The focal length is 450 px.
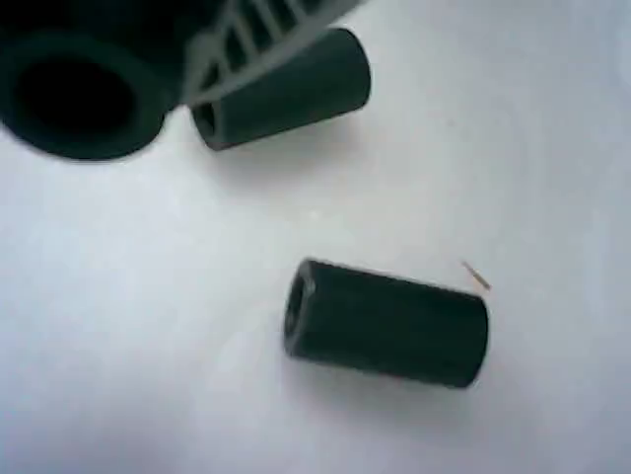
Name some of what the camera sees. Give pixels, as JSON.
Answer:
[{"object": "black sleeve", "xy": [74, 89]}]

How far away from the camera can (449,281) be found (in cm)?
21.3

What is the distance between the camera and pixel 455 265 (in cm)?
21.1
